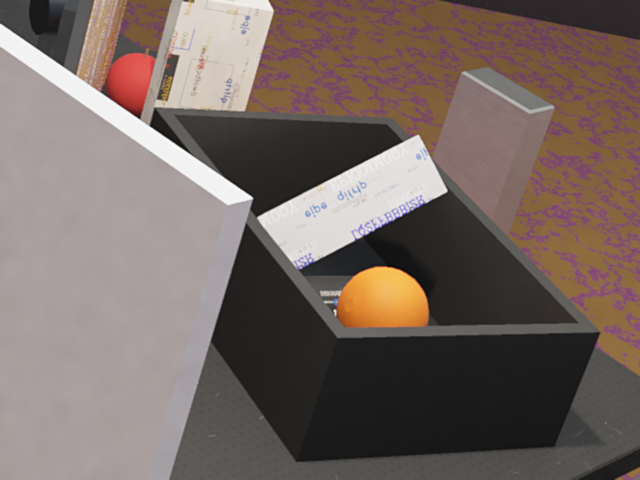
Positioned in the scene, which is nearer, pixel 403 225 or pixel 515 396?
pixel 515 396

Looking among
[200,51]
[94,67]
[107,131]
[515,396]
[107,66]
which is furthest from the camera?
[200,51]

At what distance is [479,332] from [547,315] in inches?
4.82

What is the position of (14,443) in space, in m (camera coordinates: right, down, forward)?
(-0.189, 0.126, 1.216)

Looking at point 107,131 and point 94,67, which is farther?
point 94,67

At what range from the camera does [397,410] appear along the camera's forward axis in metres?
1.596

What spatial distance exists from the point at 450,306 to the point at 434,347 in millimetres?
249

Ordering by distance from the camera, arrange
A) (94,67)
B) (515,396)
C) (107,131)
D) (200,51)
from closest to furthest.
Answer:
(107,131)
(94,67)
(515,396)
(200,51)

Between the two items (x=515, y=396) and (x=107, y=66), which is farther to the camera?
(x=107, y=66)

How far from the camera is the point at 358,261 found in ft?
6.256

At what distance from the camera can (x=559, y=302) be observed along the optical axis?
1683 millimetres

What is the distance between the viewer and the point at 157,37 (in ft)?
15.110

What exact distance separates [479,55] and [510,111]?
177.2cm

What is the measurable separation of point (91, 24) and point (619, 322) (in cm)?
280.9

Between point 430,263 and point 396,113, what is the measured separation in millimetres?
2775

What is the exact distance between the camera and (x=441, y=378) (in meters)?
1.599

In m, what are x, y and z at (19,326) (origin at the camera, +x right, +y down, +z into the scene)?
(-0.182, 0.052, 1.193)

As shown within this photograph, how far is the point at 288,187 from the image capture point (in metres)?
1.905

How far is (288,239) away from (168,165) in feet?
2.033

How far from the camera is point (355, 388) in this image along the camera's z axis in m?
1.561

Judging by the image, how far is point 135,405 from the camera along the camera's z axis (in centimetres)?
113.7

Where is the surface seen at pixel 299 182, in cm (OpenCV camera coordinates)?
(-2.0, -5.6, 190.8)

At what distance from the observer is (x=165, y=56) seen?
1.975 meters
